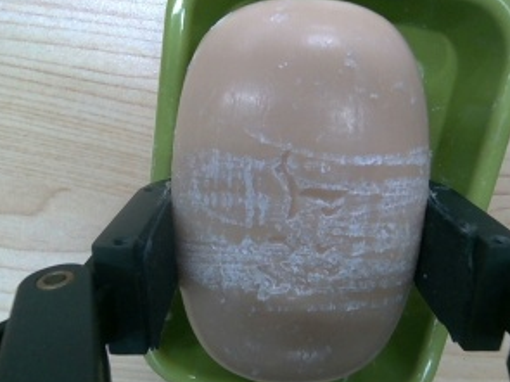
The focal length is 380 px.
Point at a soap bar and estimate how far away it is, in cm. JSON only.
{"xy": [299, 158], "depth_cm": 6.7}
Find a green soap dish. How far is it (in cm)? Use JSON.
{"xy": [464, 25], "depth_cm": 9.5}
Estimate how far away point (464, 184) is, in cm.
10.0
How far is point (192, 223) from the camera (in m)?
0.076
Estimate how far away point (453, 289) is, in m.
0.073
